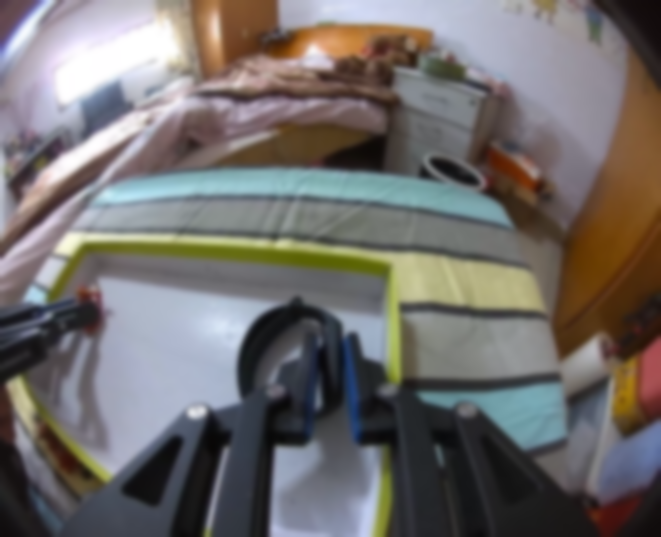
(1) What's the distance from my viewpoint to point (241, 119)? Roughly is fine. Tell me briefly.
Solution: Roughly 63 cm from the viewpoint.
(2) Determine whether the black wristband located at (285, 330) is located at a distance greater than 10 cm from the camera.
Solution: Yes.
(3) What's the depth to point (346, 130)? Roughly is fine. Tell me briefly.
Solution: Roughly 85 cm.
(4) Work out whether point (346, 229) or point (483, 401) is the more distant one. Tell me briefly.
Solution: point (346, 229)
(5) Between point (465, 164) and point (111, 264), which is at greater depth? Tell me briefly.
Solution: Point (465, 164) is the more distant one.
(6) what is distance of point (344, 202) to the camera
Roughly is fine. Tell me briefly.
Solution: Estimated at 22 cm.
